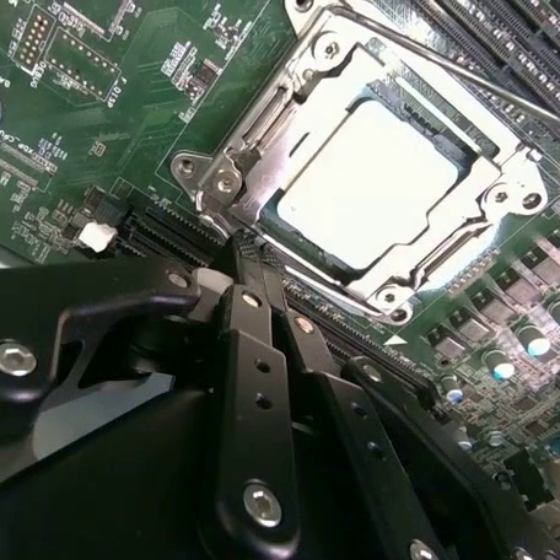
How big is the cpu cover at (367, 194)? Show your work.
Real size ≈ 4.4 cm
Endpoints: (324, 250), (417, 130)
Size in pixels = √((417 − 324)² + (250 − 130)²) = 152 px
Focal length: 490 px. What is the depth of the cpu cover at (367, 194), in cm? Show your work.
Depth = focal length × real size / size in pixels = 490 × 4.4 / 152 = 14.2 cm
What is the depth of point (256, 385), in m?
0.086
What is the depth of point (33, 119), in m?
0.148
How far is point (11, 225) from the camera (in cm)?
16.8
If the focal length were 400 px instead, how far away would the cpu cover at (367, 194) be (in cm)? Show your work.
Depth = focal length × real size / size in pixels = 400 × 4.4 / 152 = 11.6 cm
